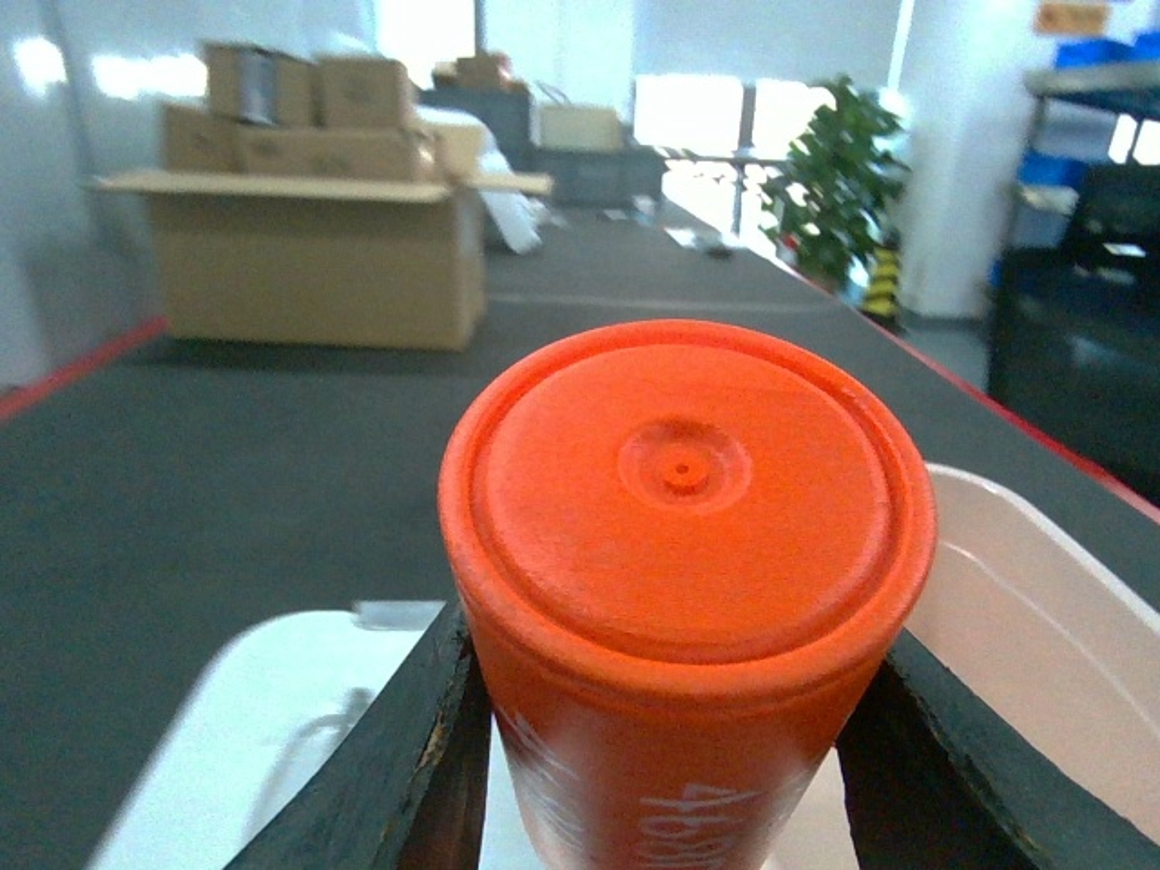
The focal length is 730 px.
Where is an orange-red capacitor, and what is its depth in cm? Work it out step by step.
Pixel: (687, 524)
Edge pixels: (461, 595), (919, 595)
Apparent size = 919 - 461 = 458 px
Physical size ≈ 4.1 cm
Distance = focal length × physical size / apparent size = 730 × 4.1 / 458 = 6.5 cm
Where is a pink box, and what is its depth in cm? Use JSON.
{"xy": [1053, 637], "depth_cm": 37.4}
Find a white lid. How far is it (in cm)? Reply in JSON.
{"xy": [236, 725], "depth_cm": 44.0}
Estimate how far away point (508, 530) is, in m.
0.065
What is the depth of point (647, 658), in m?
0.060
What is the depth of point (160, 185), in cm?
91.8
